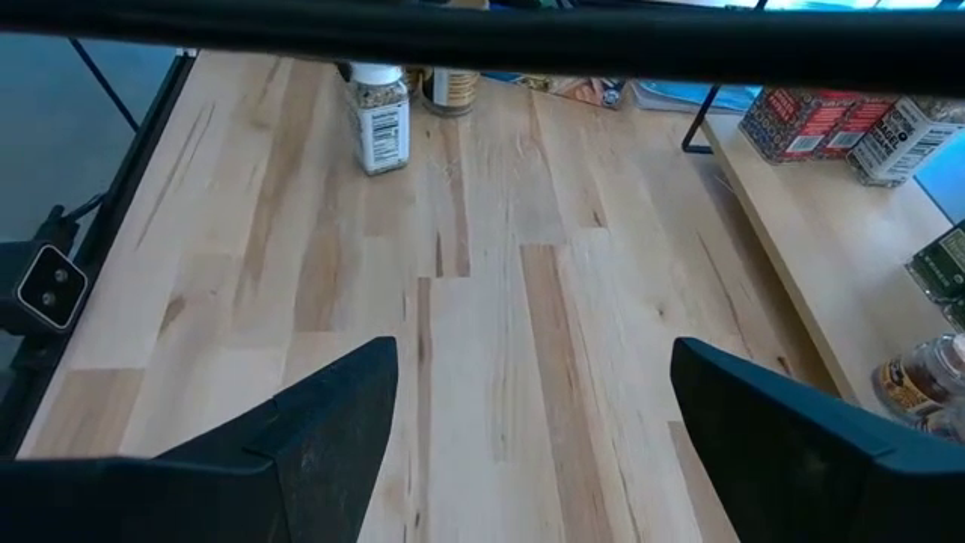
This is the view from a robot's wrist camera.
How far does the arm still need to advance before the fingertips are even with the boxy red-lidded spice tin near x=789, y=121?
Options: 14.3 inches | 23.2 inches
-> 14.3 inches
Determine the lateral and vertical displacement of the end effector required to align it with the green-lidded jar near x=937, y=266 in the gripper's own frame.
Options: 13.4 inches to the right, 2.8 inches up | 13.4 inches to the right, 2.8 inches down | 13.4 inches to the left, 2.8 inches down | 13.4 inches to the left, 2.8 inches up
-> 13.4 inches to the right, 2.8 inches down
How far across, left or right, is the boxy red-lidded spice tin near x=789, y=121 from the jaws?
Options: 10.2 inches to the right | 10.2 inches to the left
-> 10.2 inches to the right
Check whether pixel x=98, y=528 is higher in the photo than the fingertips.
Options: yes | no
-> no
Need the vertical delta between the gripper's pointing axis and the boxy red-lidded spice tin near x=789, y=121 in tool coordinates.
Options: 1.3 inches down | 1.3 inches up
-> 1.3 inches up
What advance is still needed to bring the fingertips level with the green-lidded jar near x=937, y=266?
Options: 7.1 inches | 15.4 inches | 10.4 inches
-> 10.4 inches
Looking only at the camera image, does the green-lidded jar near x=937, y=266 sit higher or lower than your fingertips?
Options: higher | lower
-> higher
